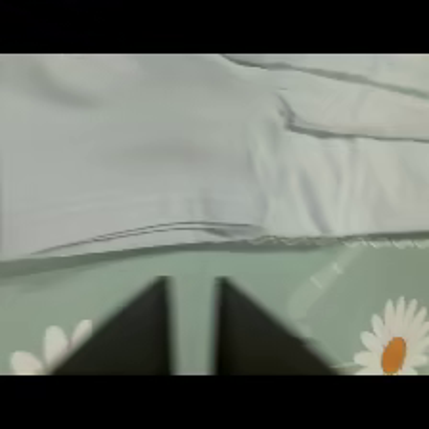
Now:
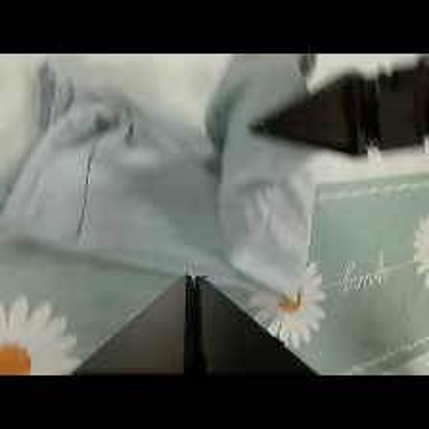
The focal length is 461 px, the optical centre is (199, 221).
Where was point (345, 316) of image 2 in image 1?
out of view
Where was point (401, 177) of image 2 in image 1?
out of view
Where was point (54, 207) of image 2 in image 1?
[190, 205]
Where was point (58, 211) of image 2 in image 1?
[193, 211]
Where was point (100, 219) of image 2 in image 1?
[236, 230]
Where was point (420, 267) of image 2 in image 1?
out of view
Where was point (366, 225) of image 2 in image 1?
out of view
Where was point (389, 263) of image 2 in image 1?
out of view
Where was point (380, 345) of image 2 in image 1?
out of view
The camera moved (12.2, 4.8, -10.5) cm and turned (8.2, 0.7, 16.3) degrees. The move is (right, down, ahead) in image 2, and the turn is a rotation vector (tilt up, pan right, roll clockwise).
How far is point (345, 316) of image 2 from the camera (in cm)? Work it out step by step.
Same point in image 1: out of view, so can't triangulate
Depth by eye ≈ 57.9 cm
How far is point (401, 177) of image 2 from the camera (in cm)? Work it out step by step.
Same point in image 1: out of view, so can't triangulate
Depth by eye ≈ 68.4 cm
